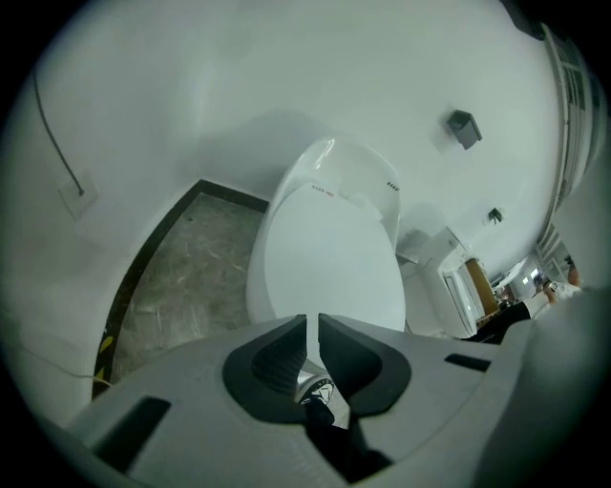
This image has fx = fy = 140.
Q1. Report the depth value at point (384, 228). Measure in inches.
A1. 18.5 in.

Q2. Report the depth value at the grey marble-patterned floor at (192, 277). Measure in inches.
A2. 19.0 in.

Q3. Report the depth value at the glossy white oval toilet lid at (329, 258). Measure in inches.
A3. 11.0 in.

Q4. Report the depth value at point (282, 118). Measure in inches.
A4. 19.6 in.

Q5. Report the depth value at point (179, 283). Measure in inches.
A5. 17.5 in.

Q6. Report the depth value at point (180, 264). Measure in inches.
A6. 19.0 in.

